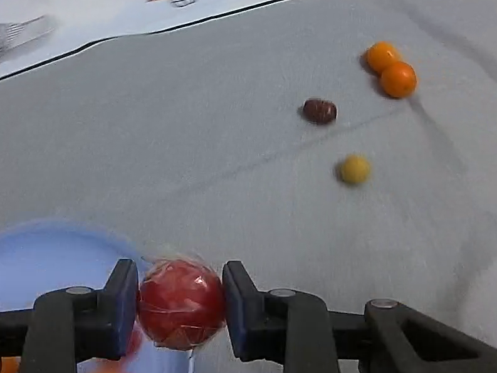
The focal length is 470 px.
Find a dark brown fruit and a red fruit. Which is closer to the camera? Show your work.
Dark brown fruit: pixel (319, 111), depth ≈ 42.1 cm
Red fruit: pixel (180, 298), depth ≈ 12.8 cm
Compare the depths: 12.8 < 42.1
Closer to the camera: red fruit
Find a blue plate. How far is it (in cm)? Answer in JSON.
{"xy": [24, 261], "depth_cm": 33.2}
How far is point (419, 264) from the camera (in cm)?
32.9
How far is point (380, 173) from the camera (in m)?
0.387
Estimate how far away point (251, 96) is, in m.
0.450
